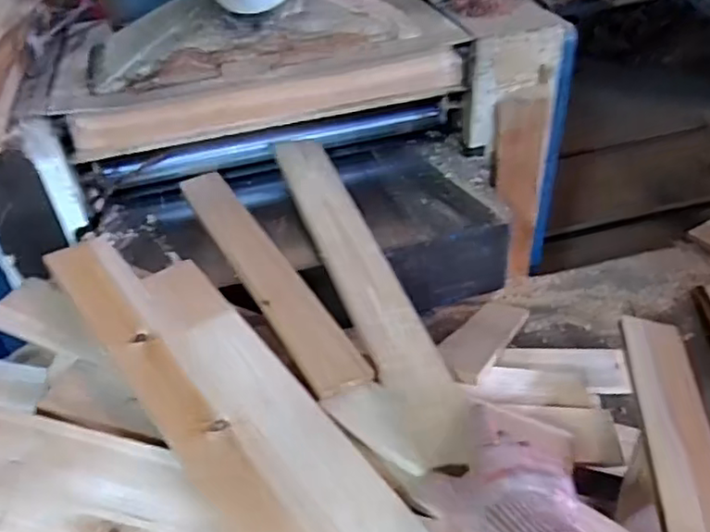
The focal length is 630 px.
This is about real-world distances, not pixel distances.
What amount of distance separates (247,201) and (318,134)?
0.139 meters

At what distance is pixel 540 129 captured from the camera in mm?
932

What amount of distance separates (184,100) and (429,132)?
0.393 m

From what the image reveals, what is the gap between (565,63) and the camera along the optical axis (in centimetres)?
90.1

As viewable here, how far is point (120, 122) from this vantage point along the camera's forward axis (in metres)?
0.803

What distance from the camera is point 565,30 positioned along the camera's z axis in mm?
866

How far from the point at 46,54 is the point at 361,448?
2.214 feet

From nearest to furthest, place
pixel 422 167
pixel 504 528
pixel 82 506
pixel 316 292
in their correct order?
pixel 504 528 < pixel 82 506 < pixel 316 292 < pixel 422 167

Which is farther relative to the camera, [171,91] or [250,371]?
[171,91]

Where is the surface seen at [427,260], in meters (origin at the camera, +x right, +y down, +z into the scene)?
(0.094, -0.007, 0.827)

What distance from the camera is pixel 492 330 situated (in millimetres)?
871

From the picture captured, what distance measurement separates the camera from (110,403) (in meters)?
0.591

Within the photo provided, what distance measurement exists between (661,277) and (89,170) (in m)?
0.925

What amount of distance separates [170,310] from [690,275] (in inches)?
34.54

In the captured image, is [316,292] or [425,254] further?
[425,254]

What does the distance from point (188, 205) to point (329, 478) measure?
470 millimetres

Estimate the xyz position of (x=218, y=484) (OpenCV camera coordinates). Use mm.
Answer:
(-118, 189, 545)

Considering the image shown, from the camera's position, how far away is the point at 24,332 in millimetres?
651

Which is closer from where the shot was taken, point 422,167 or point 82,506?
point 82,506

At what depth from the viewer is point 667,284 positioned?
1.088 metres

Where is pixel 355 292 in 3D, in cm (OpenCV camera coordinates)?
(0.1, 3.0, 71.6)

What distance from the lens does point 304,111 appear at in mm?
851

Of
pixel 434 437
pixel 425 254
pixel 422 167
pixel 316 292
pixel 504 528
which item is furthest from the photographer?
pixel 422 167
